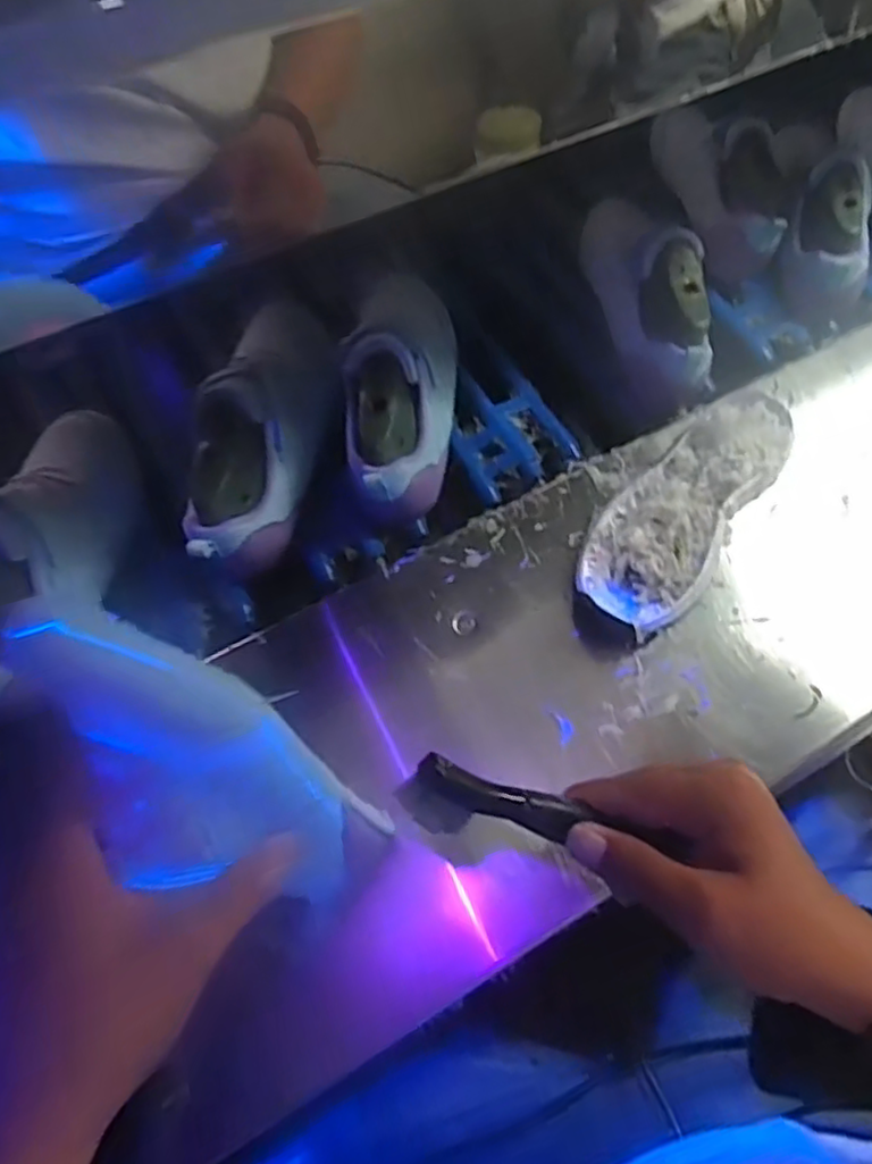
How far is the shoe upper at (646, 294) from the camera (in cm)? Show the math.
Endpoints: (613, 197), (699, 403)
Physical size ≈ 18.7 cm
Apparent size = √((699 - 613)² + (403 - 197)²) = 223 px
Focal length ≈ 750 px
Distance = focal length · physical size / apparent size = 750 · 18.7 / 223 = 62.9 cm
